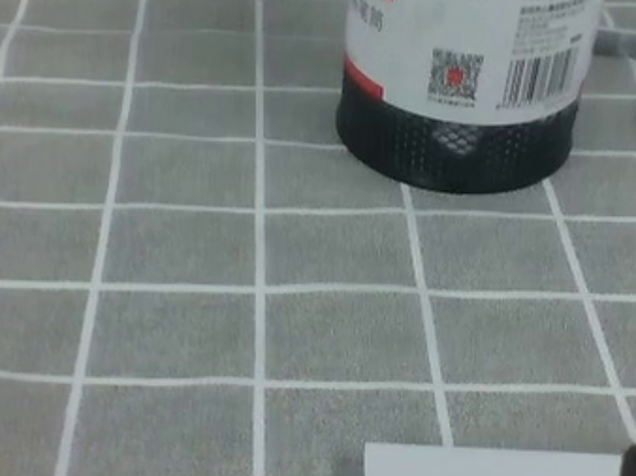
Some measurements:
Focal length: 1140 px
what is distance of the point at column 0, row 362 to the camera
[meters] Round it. 0.31
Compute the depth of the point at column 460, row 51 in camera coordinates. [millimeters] 351
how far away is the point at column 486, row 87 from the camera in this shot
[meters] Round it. 0.36
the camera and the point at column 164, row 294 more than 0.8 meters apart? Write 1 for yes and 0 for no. 0
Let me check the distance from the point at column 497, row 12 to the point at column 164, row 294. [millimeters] 128
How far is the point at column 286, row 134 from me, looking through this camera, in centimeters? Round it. 40
